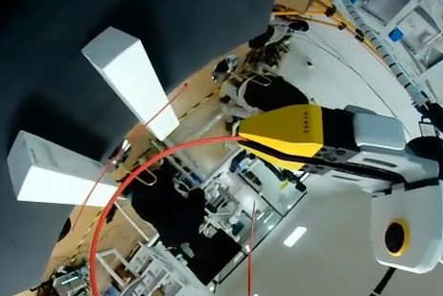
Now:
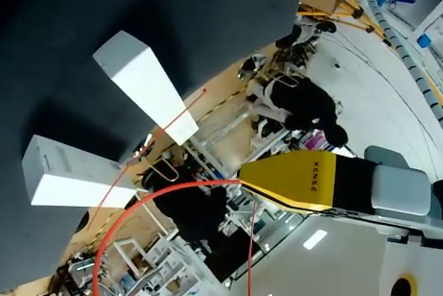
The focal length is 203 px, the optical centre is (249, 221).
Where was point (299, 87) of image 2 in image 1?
[272, 86]
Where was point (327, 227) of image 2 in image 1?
[306, 222]
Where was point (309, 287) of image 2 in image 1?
[293, 284]
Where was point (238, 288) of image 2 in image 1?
[222, 291]
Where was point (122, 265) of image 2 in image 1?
[105, 277]
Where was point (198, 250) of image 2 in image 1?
[180, 256]
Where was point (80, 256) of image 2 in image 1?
[63, 269]
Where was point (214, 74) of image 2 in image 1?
[192, 72]
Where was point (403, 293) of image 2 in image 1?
[396, 235]
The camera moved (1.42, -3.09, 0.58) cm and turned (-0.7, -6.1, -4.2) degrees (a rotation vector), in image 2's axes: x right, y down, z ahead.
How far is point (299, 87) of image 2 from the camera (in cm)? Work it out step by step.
In image 1: (272, 86)
Lens distortion: too large to triangulate
Depth by eye ≈ 140.4 cm
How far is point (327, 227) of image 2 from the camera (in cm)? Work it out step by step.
In image 1: (306, 222)
Lens distortion: small
Corrected for the turn = (306, 222) rotated by (0.7, 6.1, 4.2) degrees = (330, 225)
Parallax in x = 330 − 327 = 3 px, too small to triangulate
Depth by eye ≈ 491.1 cm
